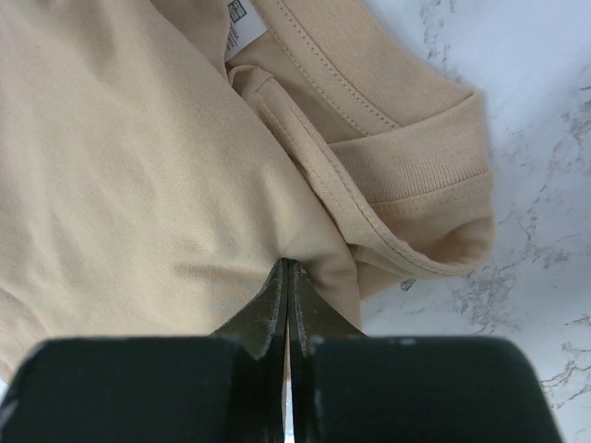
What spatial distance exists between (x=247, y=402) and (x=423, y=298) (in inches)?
4.69

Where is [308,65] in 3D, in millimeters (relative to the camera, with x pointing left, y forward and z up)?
(-5, 126, 55)

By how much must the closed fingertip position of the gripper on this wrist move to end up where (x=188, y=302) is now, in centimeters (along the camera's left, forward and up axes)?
(4.3, 0.5, -1.4)

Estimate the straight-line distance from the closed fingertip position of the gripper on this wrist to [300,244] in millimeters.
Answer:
21

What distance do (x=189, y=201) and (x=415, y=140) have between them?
8.1 centimetres

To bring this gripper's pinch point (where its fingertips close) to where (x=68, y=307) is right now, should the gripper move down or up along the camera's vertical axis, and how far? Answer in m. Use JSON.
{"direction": "down", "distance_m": 0.022}

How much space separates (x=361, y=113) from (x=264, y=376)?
101 mm

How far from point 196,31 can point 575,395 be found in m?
0.201

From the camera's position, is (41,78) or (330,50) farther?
(41,78)

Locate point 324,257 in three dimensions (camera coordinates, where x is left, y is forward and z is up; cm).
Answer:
(-1.1, 13.5, -1.3)

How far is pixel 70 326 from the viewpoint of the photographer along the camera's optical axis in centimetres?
18.3

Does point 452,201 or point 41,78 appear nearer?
point 452,201

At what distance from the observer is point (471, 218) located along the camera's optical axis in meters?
0.122

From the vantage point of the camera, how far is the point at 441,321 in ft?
0.486

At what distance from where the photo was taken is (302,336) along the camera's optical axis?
77mm

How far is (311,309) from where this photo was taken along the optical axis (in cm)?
9.5

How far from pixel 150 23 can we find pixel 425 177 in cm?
10.3

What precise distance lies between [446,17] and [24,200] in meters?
0.188

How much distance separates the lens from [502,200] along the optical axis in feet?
0.414

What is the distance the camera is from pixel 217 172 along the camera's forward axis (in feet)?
0.401

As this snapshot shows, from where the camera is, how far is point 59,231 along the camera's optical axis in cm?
16.3

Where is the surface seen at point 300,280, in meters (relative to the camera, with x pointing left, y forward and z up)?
(-0.002, 0.122, -0.019)

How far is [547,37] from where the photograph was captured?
0.352 feet

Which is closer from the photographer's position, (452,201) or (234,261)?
(452,201)

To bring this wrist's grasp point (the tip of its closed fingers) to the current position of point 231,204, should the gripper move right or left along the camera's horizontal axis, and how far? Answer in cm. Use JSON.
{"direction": "left", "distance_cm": 2.0}
